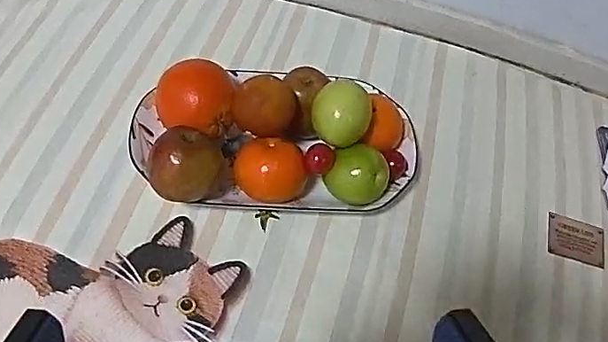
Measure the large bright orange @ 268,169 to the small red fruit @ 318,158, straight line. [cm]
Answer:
4.3 cm
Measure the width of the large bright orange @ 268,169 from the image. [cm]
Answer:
6.2 cm
